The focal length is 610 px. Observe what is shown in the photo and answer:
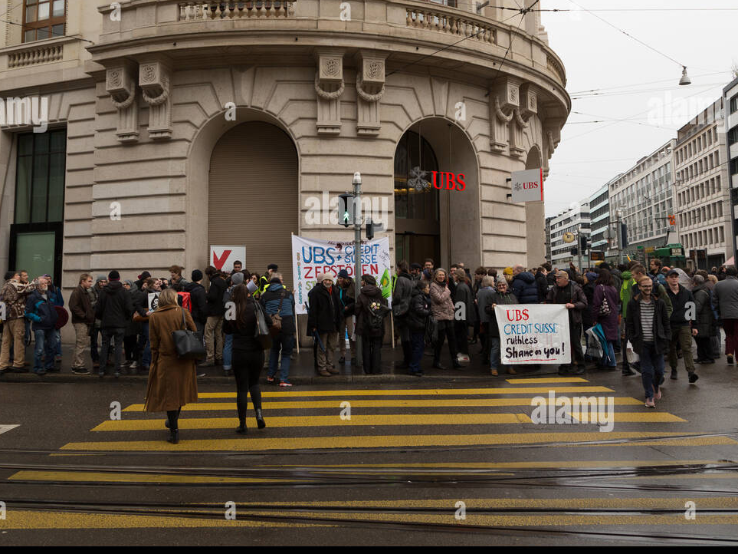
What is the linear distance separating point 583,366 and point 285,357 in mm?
5979

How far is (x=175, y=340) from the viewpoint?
7.24 meters

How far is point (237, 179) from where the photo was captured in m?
16.9

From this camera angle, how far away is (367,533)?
178 inches

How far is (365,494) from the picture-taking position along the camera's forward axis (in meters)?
5.38

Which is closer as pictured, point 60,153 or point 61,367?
point 61,367

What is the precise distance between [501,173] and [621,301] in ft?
21.2

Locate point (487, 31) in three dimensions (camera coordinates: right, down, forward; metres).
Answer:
(3.32, -6.88, 16.85)

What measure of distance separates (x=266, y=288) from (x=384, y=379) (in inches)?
112

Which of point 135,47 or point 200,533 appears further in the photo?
point 135,47

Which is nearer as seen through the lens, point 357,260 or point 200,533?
point 200,533

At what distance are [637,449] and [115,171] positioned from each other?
47.2 ft

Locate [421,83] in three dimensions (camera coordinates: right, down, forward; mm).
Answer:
(1415, -5295, 16452)

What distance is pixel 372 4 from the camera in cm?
1531

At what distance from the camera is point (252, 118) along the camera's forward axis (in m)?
16.4

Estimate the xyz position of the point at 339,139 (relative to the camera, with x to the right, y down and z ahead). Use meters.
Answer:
(-0.77, -3.61, 15.75)

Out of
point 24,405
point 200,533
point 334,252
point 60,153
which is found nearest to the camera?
point 200,533

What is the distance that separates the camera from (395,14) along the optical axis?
15491mm

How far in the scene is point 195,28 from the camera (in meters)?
14.7

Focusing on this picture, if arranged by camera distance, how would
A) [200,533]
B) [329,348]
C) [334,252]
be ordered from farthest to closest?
1. [334,252]
2. [329,348]
3. [200,533]

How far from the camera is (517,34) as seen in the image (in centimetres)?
1745

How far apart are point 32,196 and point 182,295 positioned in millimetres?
9705

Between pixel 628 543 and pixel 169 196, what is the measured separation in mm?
13837
